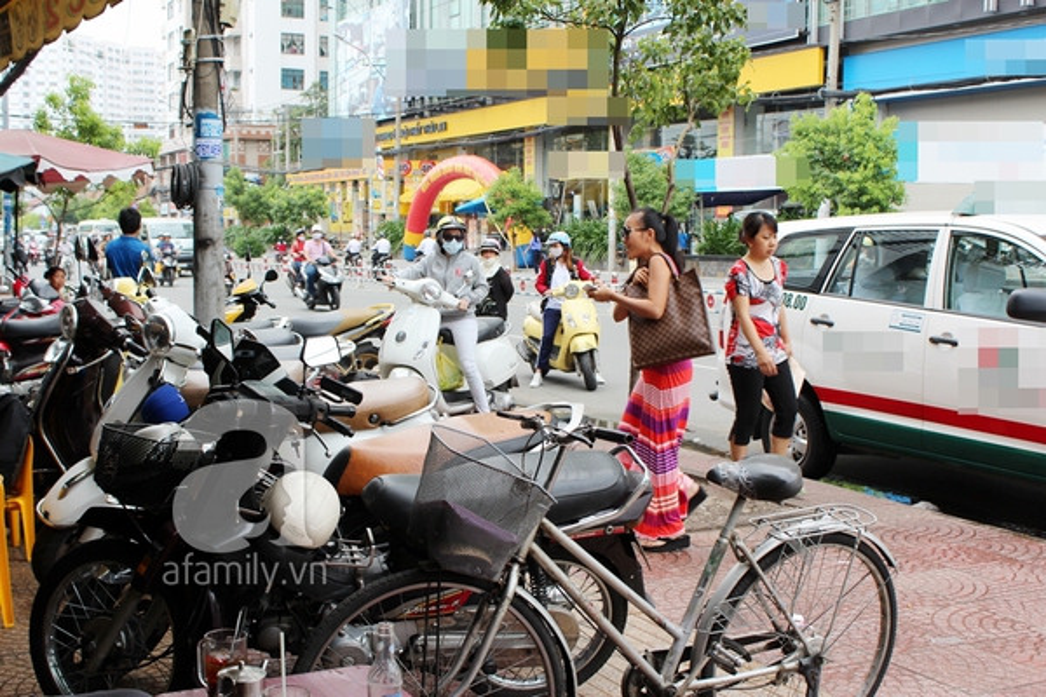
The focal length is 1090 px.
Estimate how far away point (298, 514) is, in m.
3.301
